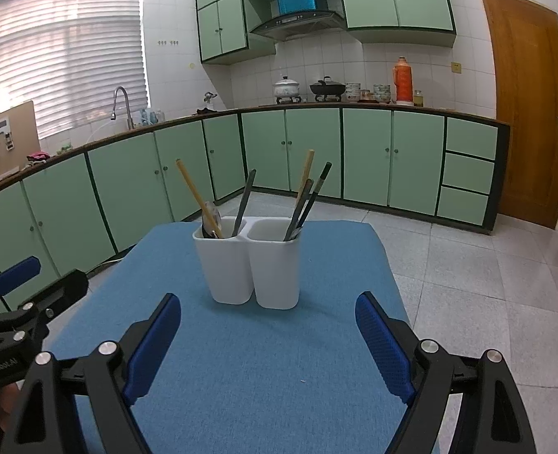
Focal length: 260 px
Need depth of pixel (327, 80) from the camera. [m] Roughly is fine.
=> 1.79
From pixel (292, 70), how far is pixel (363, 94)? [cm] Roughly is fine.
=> 90
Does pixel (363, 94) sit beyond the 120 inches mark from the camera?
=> no
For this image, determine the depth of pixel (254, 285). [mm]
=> 370
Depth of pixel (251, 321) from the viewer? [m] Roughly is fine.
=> 0.35
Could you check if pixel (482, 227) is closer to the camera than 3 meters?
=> yes
